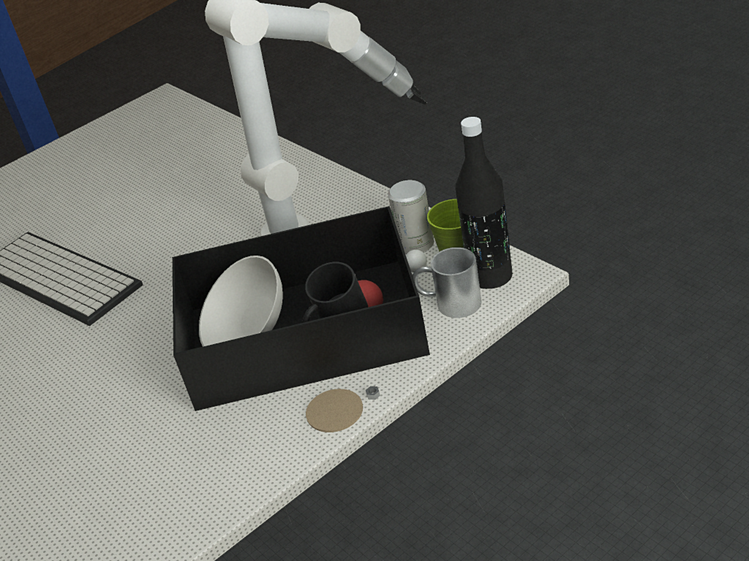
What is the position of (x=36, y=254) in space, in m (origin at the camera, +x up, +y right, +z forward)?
(0.051, -0.663, 2.036)

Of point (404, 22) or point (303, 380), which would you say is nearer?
point (303, 380)

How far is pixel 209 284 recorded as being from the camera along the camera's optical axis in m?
1.802

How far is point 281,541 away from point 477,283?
3.343 ft

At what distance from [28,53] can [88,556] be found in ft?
12.170

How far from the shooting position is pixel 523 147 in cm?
356.9

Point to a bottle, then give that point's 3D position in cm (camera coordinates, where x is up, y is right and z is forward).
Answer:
[483, 210], at (11.1, 17.2, 164.3)

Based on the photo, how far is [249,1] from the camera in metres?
1.641

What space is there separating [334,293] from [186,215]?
1.735ft

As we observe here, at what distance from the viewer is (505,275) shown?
173.6 centimetres

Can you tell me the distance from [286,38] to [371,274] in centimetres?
43.3

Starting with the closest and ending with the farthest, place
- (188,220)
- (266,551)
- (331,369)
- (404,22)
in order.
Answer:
(331,369)
(188,220)
(266,551)
(404,22)

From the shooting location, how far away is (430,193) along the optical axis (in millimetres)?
3446

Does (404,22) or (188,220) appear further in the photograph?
(404,22)

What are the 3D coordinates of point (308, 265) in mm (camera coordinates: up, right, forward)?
(26, -116, 1812)

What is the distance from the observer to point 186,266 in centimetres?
177.3

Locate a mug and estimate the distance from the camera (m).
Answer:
(453, 288), 1.658 m

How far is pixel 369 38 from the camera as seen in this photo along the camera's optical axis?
6.248 feet

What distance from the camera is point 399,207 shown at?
178.6 centimetres
